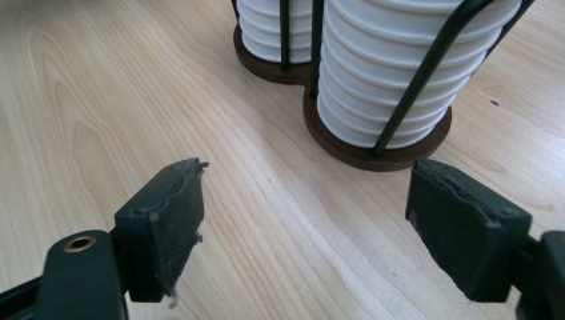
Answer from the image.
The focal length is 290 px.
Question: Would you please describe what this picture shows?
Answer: Two white, ribbed, cylindrical items stand in a holder with black rods and a dark brown base on a light wood-grain surface, with two black gripper fingers in the foreground.

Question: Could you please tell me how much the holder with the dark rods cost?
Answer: I'm sorry, but I can't tell its price from the photo.

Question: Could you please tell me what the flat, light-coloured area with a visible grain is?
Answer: It is a surface with a light wood-grain finish, like a tabletop.

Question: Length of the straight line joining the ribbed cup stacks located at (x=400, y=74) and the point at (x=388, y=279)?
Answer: 0.112 m

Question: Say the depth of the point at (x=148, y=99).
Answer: 0.242 m

